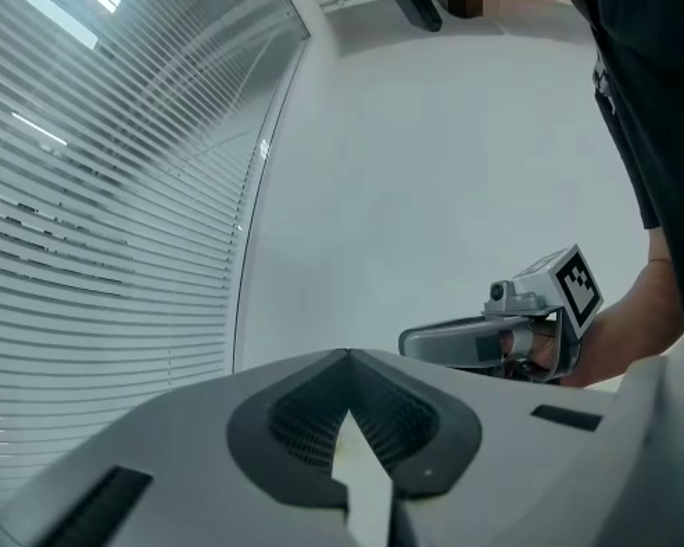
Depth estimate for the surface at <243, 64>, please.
40.8 centimeters
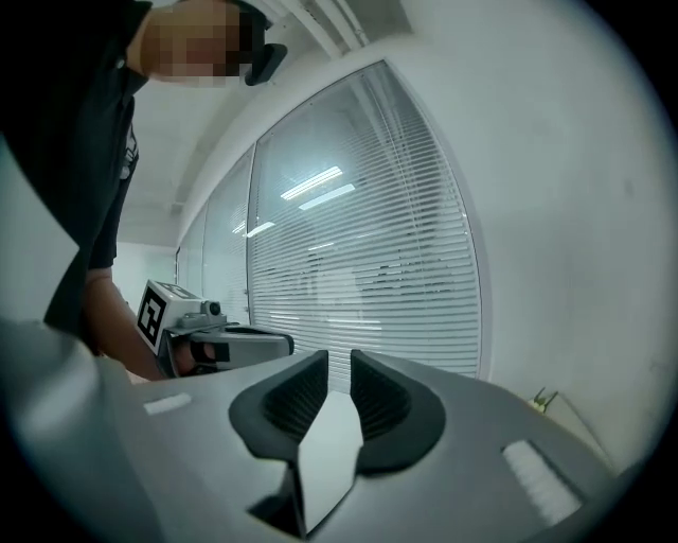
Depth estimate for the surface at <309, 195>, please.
70.3 centimeters
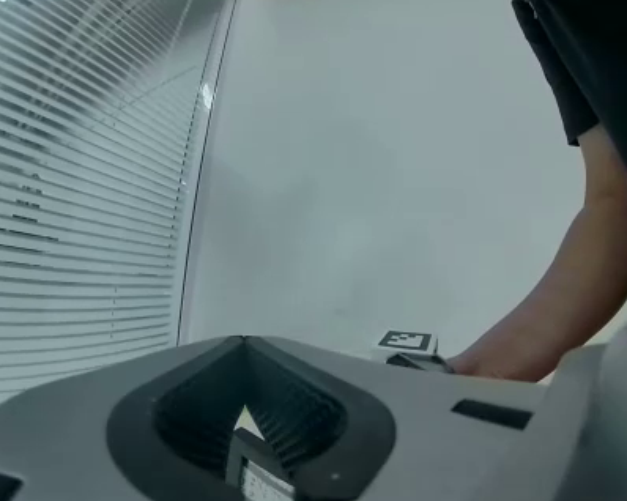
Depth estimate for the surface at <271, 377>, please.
8.8 centimeters
